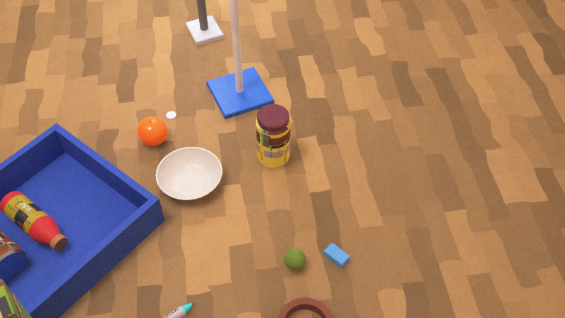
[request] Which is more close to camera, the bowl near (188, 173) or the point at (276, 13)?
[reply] The bowl near (188, 173)
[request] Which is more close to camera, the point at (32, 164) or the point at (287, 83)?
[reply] The point at (32, 164)
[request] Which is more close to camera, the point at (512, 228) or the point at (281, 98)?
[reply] The point at (512, 228)
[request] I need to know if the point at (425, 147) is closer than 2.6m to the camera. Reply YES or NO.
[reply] YES
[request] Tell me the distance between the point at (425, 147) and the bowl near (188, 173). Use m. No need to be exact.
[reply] Approximately 0.5m
